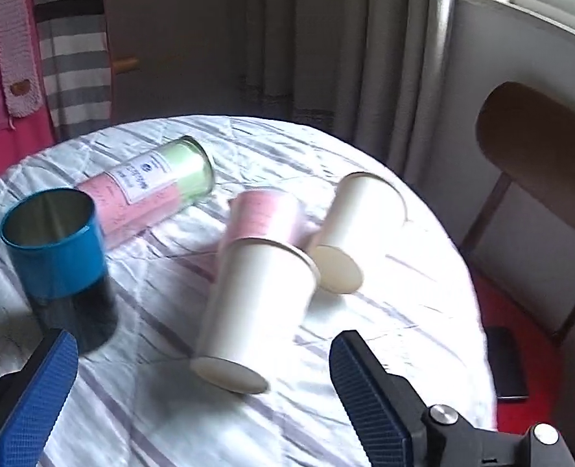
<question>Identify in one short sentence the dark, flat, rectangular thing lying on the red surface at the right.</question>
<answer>It looks like a mobile phone.</answer>
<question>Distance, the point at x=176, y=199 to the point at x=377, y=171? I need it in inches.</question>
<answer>9.9</answer>
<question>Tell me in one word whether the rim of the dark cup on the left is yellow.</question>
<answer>Blue.</answer>
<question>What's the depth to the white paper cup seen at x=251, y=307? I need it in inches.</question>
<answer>9.3</answer>
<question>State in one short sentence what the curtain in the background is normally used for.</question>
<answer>It is normally used to cover a window or block out light.</answer>
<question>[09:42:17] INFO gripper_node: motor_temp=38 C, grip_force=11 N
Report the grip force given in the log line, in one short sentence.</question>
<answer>The grip force is 11 N.</answer>
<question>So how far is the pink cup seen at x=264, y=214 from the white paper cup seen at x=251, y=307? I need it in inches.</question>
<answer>3.7</answer>
